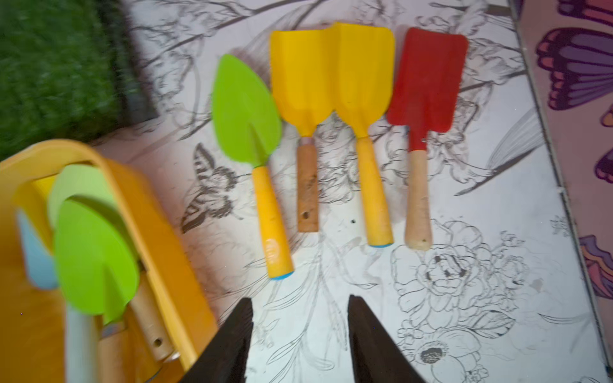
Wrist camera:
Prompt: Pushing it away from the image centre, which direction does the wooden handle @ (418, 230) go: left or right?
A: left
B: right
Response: B

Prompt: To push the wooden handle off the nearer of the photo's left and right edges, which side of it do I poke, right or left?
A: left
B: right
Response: A

